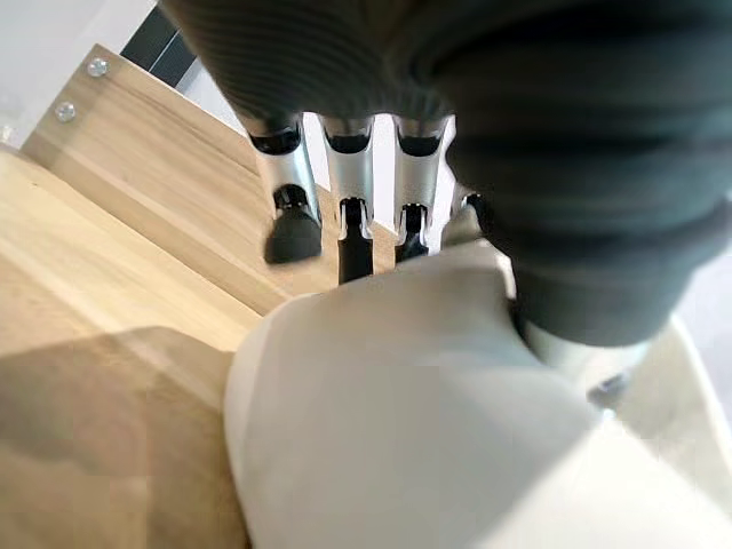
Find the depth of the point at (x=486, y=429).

The depth is 6.6 centimeters.

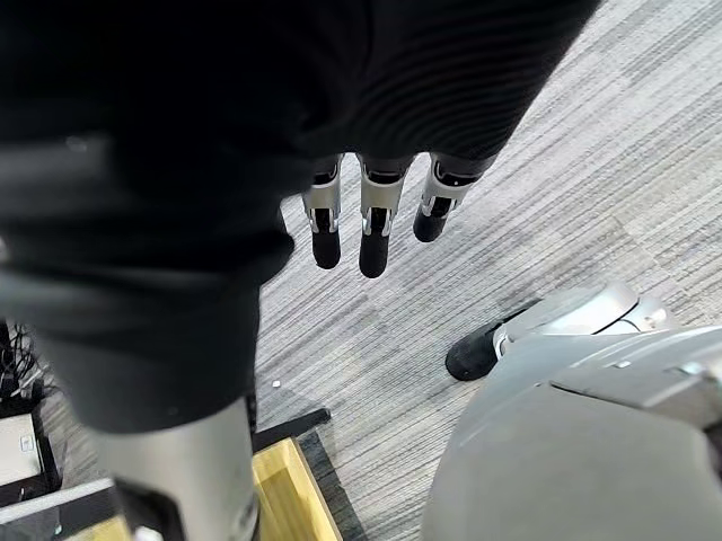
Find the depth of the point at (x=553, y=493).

The depth is 9.2 centimeters.

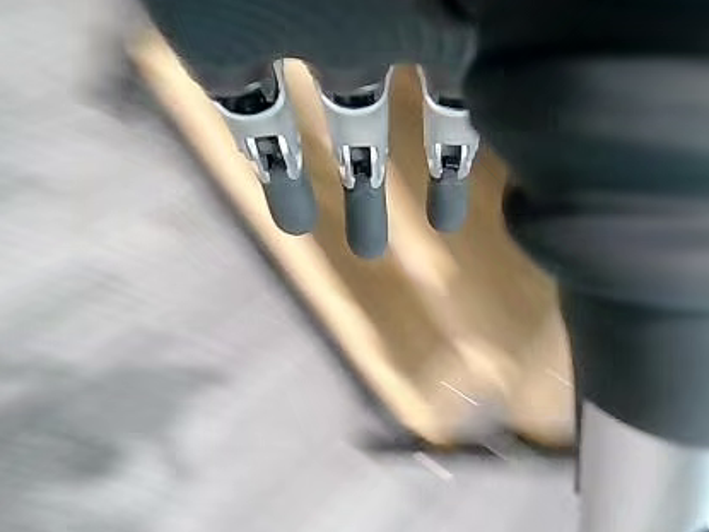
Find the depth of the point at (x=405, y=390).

The depth is 59.8 centimeters.

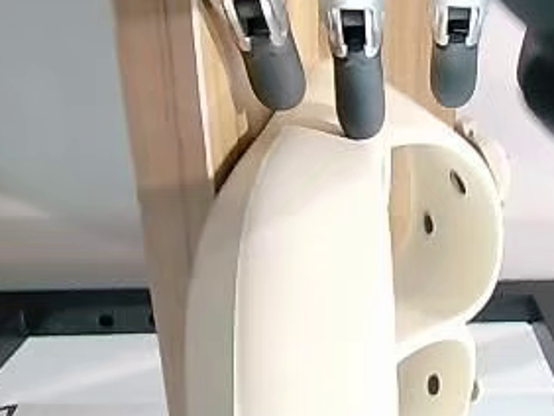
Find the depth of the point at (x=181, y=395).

The depth is 14.3 centimeters.

